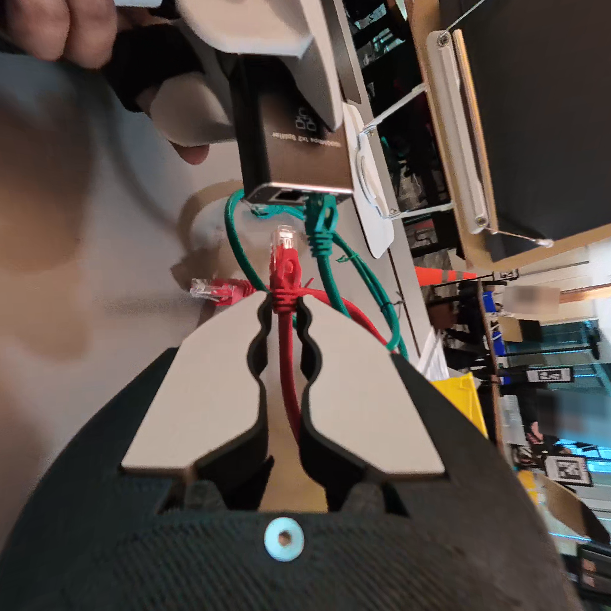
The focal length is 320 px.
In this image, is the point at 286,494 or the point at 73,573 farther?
the point at 286,494

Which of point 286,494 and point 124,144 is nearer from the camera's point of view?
point 124,144

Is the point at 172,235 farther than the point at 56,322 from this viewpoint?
Yes

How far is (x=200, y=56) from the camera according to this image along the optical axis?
0.514ft

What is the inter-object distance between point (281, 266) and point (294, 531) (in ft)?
0.337

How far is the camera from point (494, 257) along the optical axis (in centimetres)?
41.9

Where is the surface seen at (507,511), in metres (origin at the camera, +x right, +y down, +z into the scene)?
(0.036, 0.038, 0.060)

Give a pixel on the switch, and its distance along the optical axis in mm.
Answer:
(293,140), 144 mm

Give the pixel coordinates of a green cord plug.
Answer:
(321, 218)

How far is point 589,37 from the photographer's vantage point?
0.359 metres

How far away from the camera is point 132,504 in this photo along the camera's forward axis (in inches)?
2.16

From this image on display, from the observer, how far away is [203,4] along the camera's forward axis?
0.107m

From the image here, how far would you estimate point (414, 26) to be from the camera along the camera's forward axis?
0.363 m

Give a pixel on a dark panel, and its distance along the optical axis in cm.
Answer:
[567, 77], 36.7 cm

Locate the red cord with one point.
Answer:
(286,356)

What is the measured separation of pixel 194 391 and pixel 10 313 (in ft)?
0.284

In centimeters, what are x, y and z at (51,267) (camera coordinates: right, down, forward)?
(-10.3, -1.5, 12.4)

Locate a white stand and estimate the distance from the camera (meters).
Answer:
(372, 198), 0.511 meters

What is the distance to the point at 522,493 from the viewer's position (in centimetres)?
6.3

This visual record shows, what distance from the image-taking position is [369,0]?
1.668m

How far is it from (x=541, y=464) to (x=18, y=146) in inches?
147.78

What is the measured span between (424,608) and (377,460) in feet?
0.081
